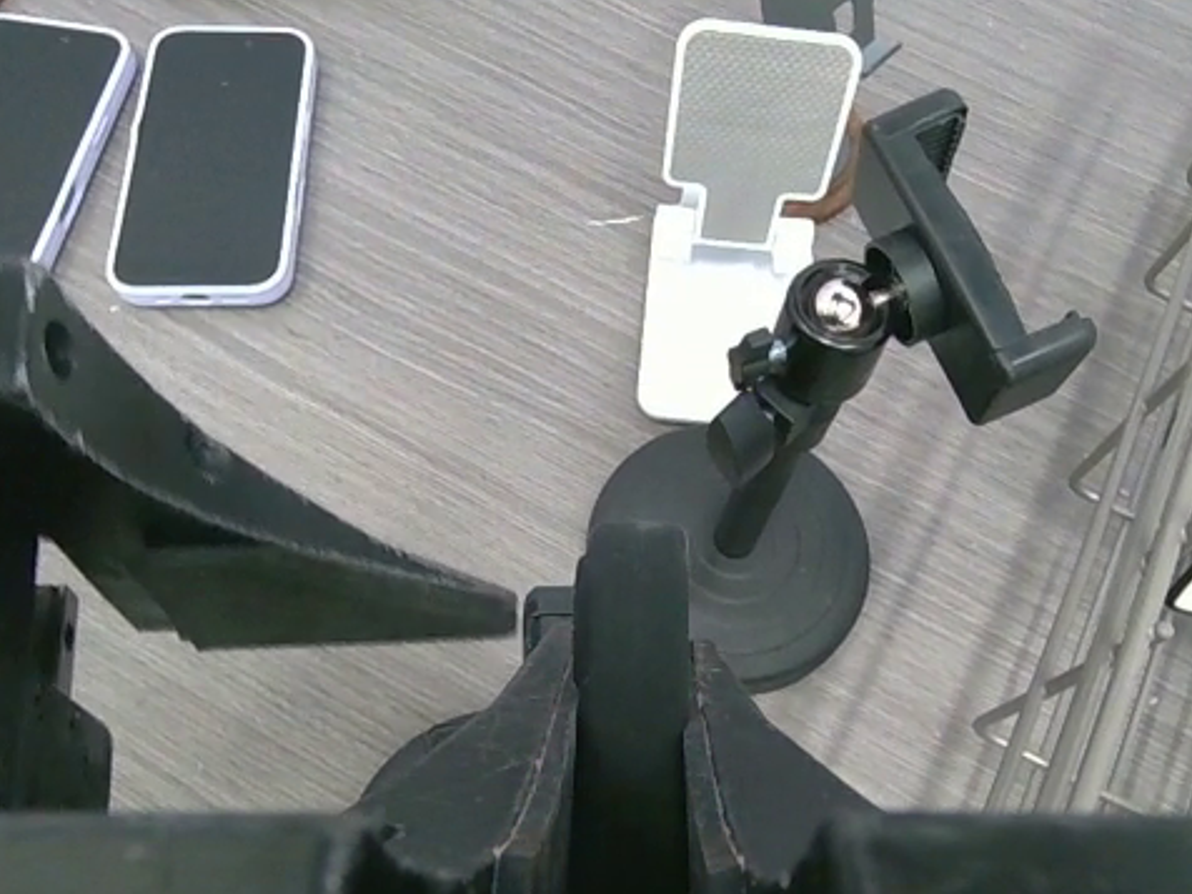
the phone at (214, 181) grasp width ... 7.7 cm
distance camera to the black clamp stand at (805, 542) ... 38.1 cm
